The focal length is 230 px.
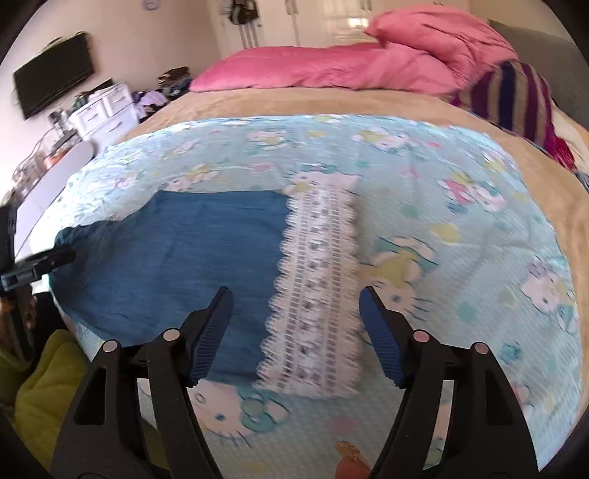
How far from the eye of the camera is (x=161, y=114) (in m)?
0.913

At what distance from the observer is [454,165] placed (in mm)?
284

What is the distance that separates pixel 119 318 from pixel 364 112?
613 mm

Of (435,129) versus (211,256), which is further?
(435,129)

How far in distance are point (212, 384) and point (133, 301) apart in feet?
0.445

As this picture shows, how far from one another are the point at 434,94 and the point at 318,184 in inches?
27.73

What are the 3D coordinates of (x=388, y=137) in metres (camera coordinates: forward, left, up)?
(0.358, -0.169, 0.176)

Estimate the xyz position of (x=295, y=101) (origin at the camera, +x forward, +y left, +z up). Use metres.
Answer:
(0.593, -0.004, 0.398)

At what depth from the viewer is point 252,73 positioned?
0.847 meters

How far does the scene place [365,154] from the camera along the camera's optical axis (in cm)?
32.9

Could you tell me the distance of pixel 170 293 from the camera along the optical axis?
20.1 centimetres

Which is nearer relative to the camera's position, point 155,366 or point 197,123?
point 155,366

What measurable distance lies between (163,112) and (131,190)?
2.837 ft

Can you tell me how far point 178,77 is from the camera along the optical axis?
180.7 cm

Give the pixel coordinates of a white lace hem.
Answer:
(313, 294)

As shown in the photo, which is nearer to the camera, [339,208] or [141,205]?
[339,208]

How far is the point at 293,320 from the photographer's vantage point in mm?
171

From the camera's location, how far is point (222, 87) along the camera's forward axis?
97.6 cm
